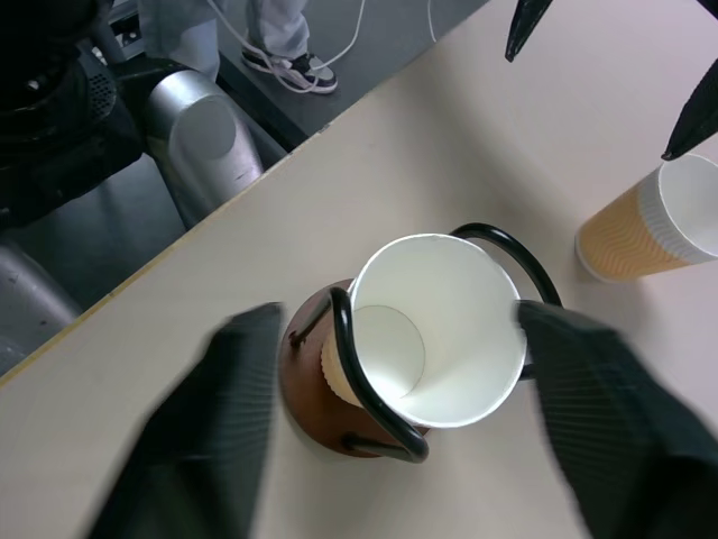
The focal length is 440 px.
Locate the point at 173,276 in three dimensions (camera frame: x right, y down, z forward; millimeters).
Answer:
(-103, 4, 252)

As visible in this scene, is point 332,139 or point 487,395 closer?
point 487,395

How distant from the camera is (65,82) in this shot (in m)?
0.31

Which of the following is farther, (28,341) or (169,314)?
(28,341)

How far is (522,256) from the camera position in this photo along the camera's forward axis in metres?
0.22

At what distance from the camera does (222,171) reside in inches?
17.55

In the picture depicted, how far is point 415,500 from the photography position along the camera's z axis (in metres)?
0.25

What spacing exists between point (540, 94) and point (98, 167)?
380mm

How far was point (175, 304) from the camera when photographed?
24.8 centimetres

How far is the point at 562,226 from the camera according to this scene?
1.095ft

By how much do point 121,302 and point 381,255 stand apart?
154 millimetres

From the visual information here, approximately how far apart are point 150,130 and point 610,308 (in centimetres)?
41.8

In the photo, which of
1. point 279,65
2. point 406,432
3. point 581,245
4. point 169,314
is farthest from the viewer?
point 279,65

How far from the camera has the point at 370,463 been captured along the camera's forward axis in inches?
9.80

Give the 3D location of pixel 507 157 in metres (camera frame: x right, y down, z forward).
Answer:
(0.118, -0.087, 0.340)

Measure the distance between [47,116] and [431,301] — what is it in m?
0.30

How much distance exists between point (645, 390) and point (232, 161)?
0.44 meters

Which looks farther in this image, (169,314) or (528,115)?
(528,115)

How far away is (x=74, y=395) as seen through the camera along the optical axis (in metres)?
0.22

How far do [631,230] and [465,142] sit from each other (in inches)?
5.07

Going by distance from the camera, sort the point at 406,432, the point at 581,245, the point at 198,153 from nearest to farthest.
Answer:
the point at 406,432, the point at 581,245, the point at 198,153

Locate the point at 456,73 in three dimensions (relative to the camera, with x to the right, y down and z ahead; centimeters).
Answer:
(8.1, -15.7, 35.2)

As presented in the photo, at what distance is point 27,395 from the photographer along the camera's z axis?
21.9 centimetres
